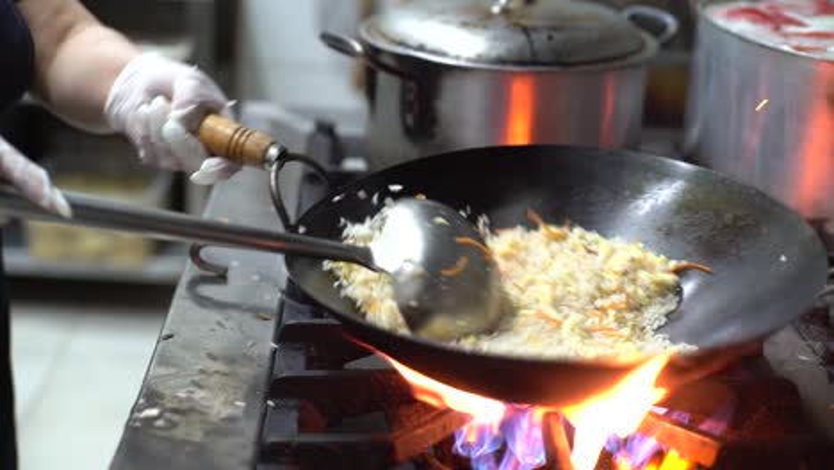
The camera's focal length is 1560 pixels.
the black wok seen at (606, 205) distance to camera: 1.25m
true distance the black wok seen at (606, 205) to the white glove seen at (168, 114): 0.35m
